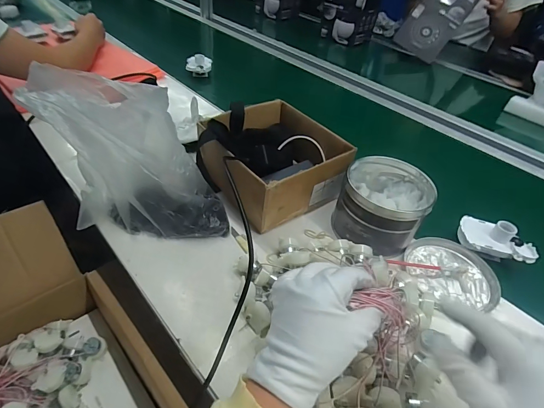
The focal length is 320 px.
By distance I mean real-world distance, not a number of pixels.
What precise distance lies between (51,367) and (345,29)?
131.6 centimetres

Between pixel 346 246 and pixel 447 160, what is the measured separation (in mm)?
1153

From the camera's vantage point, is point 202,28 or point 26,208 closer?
point 26,208

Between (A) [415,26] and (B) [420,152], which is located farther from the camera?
(B) [420,152]

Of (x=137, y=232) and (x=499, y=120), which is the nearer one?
(x=137, y=232)

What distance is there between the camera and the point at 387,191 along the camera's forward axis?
54.4 cm

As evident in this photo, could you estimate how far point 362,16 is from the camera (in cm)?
116.9

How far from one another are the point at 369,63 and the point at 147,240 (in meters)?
1.43

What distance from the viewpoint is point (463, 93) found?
50.95 inches

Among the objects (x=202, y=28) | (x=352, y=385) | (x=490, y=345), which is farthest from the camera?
(x=202, y=28)

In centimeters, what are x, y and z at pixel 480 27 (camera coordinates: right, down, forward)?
(81.7, -69.9, 129.8)

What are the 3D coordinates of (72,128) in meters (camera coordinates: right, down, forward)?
(-0.259, -0.097, 0.397)

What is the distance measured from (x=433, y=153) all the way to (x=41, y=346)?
1519mm

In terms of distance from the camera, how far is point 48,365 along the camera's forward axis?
1.437ft

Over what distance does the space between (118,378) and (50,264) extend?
20.7cm

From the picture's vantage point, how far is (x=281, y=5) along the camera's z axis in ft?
4.49

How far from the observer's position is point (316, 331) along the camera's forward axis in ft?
0.86

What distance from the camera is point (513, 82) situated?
1067 mm

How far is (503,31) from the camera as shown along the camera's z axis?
4.209ft

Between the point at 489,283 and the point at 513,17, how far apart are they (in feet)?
4.22

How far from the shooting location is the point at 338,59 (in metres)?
1.29

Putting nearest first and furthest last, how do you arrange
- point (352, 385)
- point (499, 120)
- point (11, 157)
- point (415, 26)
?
point (352, 385), point (11, 157), point (499, 120), point (415, 26)

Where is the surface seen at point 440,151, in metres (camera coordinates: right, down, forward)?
(0.725, -0.229, 1.414)
